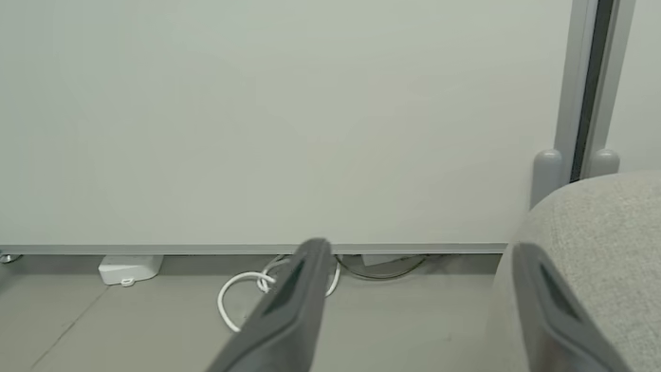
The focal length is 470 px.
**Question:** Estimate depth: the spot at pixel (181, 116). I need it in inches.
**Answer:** 28.3 inches

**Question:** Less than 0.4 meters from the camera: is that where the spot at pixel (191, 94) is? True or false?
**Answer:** false

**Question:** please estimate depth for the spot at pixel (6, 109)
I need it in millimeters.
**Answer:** 774 millimeters

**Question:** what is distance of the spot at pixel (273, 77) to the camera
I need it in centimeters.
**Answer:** 65.9 centimeters

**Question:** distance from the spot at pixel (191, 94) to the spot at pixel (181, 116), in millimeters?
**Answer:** 40 millimeters

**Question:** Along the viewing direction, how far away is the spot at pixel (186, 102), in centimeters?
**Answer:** 70.5 centimeters

